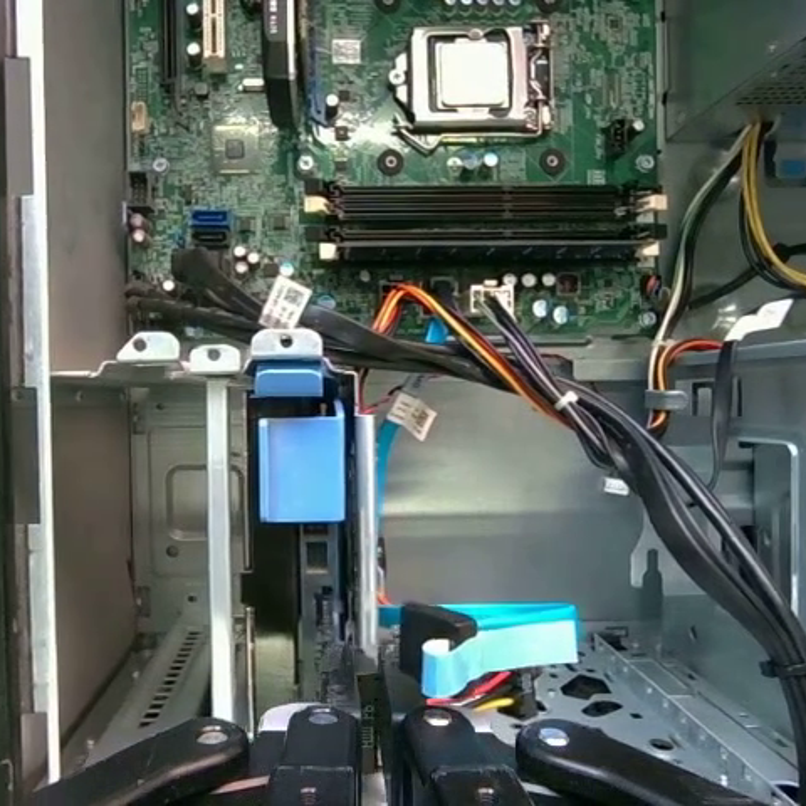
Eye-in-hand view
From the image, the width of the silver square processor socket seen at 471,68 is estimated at 3.4 cm.
